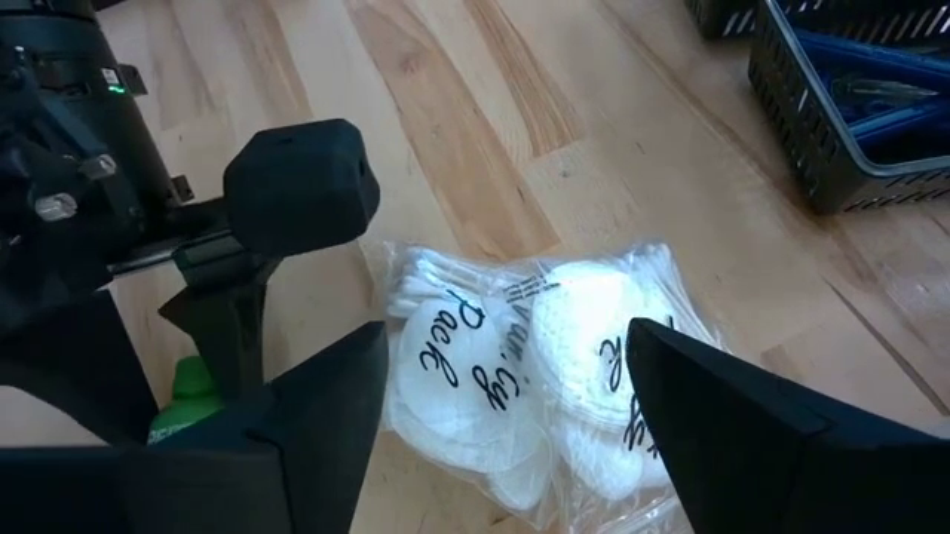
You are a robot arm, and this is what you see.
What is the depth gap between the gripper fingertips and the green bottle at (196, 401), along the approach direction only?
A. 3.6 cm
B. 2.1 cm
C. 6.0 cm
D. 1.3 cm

C. 6.0 cm

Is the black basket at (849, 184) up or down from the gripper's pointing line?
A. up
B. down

A. up

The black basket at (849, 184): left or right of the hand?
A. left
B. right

B. right

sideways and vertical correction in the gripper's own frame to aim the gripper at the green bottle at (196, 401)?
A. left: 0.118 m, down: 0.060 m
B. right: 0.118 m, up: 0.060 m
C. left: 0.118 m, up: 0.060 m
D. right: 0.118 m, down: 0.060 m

A. left: 0.118 m, down: 0.060 m

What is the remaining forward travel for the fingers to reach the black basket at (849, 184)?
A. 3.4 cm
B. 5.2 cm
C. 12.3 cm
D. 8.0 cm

D. 8.0 cm

